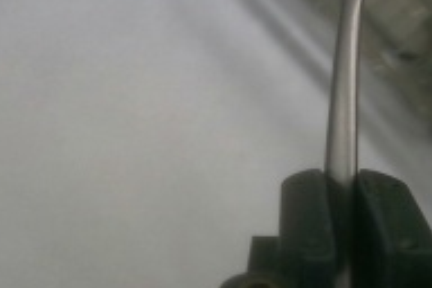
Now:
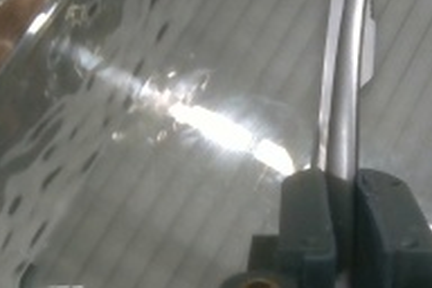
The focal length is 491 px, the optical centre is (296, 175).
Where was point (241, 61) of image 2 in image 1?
out of view
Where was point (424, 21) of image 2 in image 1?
out of view
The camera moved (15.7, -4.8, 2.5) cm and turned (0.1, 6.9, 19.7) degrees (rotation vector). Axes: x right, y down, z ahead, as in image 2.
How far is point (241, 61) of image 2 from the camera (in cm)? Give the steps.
In image 1: out of view, so can't triangulate
Depth by eye ≈ 20.2 cm
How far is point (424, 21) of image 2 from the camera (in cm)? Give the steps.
In image 1: out of view, so can't triangulate
Depth by eye ≈ 21.3 cm
